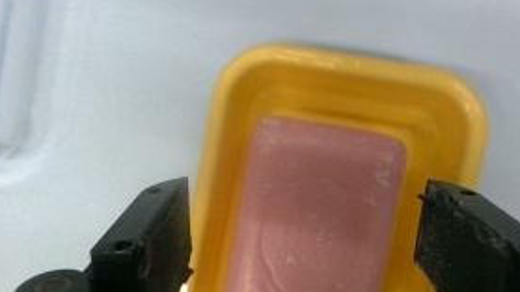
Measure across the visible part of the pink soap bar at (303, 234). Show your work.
True size ≈ 5.1 cm
Opposite edges: (237, 221), (389, 251)
Size in pixels = √((389 - 237)² + (251 - 221)²) = 155 px
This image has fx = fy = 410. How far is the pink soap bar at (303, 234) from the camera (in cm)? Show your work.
Depth = focal length × true size / size in pixels = 410 × 5.1 / 155 = 13.5 cm
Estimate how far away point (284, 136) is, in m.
0.134
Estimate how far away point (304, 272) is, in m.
0.135
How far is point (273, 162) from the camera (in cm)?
13.5
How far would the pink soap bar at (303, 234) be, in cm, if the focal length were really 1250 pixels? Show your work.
Depth = focal length × true size / size in pixels = 1250 × 5.1 / 155 = 41.1 cm
